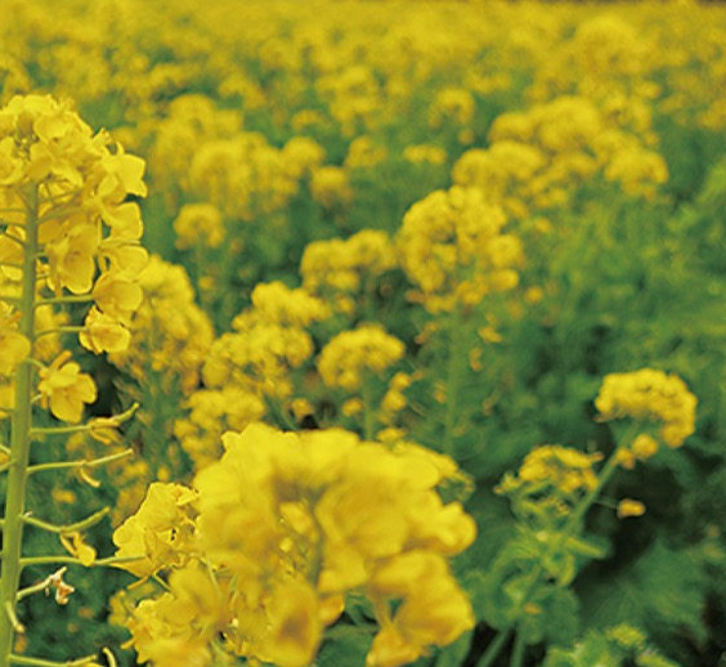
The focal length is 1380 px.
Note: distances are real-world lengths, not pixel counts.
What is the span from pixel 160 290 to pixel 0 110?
3.42 feet

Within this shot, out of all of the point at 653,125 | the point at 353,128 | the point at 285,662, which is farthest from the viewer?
the point at 653,125

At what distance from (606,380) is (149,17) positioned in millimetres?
9207

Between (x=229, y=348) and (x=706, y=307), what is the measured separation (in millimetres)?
1433

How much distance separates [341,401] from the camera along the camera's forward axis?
2.61m

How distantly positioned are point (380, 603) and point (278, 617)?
0.06 metres

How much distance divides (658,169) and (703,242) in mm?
1259

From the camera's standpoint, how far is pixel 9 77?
4.18 m

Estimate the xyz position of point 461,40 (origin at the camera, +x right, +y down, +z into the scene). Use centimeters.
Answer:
(53, -159, 741)

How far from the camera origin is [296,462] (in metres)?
0.82

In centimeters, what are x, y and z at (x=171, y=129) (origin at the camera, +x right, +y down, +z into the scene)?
(-52, -56, 374)

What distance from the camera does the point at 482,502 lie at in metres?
2.61

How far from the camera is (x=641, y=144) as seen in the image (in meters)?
4.68

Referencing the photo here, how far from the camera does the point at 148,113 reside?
473 cm

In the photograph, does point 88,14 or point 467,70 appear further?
point 88,14

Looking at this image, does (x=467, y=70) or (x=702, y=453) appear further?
(x=467, y=70)

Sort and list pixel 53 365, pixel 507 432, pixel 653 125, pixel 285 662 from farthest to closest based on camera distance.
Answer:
pixel 653 125 → pixel 507 432 → pixel 53 365 → pixel 285 662

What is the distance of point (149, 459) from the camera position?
2.22 metres

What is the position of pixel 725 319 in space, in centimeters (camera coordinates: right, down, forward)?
(83, -3, 314)

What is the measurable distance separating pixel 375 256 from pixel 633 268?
837 mm

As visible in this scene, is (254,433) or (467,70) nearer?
(254,433)

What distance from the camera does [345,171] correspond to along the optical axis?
4.02 metres

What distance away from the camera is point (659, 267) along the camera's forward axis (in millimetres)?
3388
